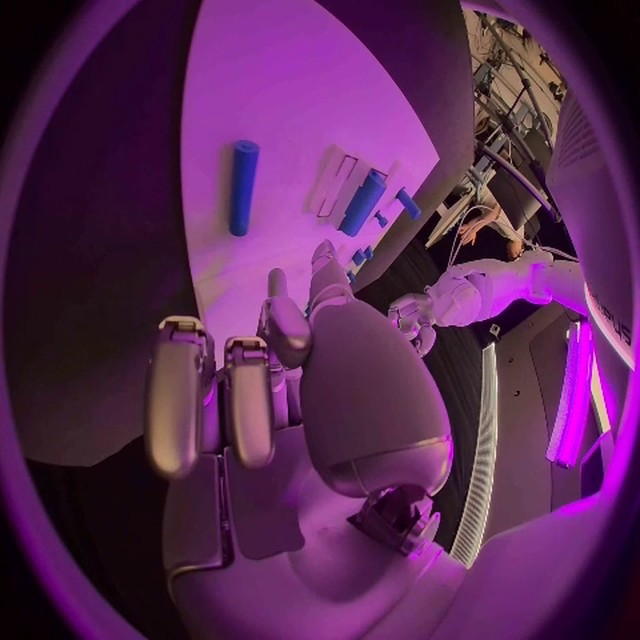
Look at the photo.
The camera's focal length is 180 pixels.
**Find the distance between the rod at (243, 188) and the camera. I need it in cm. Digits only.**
9.0

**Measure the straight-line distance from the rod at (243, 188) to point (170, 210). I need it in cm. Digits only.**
4.7

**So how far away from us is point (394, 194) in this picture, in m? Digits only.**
0.235

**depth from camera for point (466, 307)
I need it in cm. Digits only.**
28.9

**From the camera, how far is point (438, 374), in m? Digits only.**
1.300

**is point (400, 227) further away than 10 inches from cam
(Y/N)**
Y.

